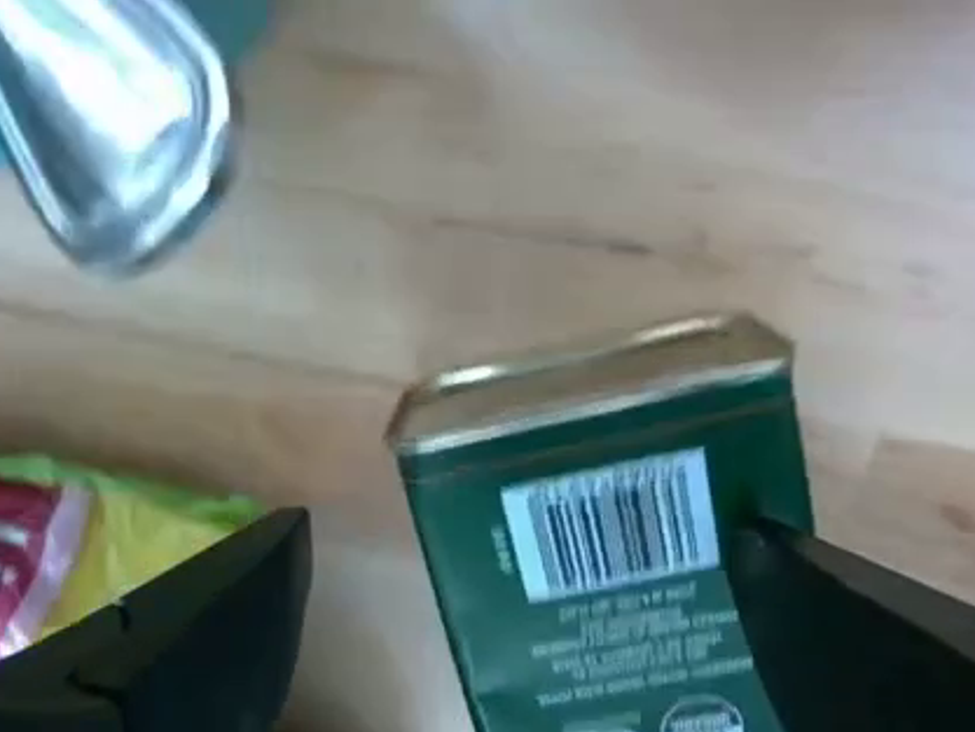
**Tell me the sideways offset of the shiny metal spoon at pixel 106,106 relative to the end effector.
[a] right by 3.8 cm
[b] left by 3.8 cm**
b

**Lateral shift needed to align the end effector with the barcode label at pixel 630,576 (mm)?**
Right by 16 mm

